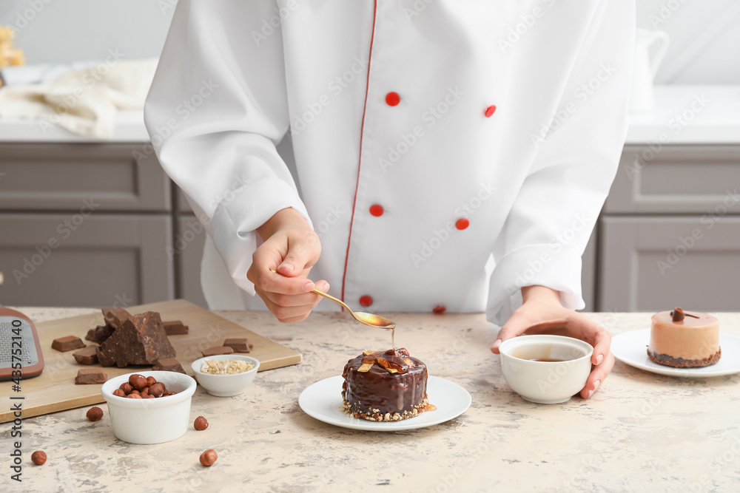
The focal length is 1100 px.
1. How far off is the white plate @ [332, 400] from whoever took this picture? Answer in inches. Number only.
42
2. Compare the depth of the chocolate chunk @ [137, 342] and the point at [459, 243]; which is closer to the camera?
chocolate chunk @ [137, 342]
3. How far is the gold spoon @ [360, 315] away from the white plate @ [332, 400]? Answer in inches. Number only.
6
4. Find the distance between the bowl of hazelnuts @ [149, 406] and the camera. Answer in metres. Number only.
0.97
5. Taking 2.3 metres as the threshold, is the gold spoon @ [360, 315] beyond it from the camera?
Nope.
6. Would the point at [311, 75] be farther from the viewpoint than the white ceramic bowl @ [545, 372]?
Yep.
